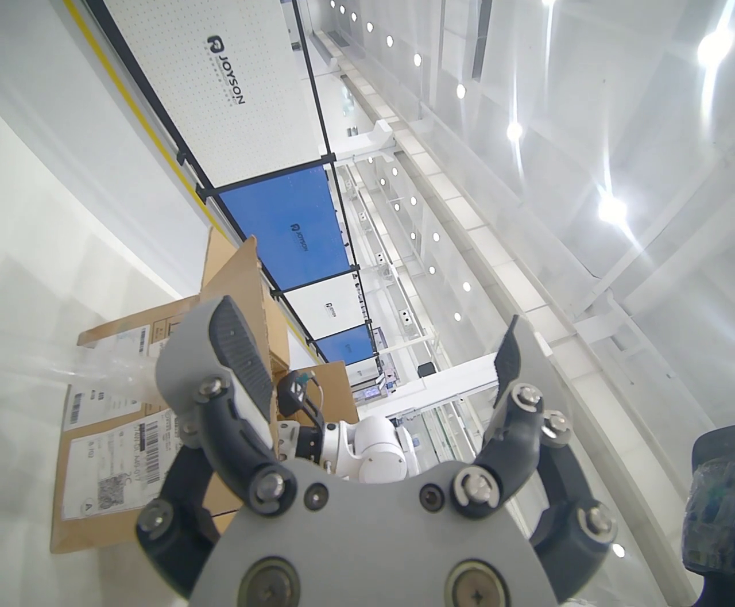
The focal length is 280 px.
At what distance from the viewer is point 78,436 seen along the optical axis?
0.829 feet

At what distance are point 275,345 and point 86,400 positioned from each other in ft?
0.89

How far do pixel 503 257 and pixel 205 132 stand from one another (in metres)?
5.29

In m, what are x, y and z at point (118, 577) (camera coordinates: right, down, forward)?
(-0.279, 0.296, 0.258)

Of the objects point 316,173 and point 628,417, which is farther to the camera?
point 628,417

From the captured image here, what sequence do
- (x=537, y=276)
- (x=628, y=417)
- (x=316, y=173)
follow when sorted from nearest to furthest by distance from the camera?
(x=316, y=173), (x=628, y=417), (x=537, y=276)

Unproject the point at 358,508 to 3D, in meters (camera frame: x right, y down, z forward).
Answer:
(-0.004, 0.042, 0.055)

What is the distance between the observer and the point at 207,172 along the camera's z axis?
2130 millimetres

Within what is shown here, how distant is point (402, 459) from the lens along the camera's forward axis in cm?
40.9

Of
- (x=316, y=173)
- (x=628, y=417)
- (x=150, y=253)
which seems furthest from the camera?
(x=628, y=417)

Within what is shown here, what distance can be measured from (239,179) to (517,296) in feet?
15.96

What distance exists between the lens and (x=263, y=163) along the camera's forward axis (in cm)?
220.6

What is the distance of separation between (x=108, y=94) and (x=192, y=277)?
3.541ft

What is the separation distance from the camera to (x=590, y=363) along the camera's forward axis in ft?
14.64

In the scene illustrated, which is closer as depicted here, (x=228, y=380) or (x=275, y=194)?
(x=228, y=380)

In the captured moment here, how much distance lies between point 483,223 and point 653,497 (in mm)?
5460

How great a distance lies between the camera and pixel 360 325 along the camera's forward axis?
443.8 centimetres

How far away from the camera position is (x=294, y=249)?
9.663 ft

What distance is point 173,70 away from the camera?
5.160 feet

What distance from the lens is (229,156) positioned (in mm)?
2092

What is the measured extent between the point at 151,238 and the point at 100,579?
165.6 centimetres

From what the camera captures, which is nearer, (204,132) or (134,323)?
(134,323)

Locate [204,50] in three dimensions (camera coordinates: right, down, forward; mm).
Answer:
(-1037, -1530, 1542)
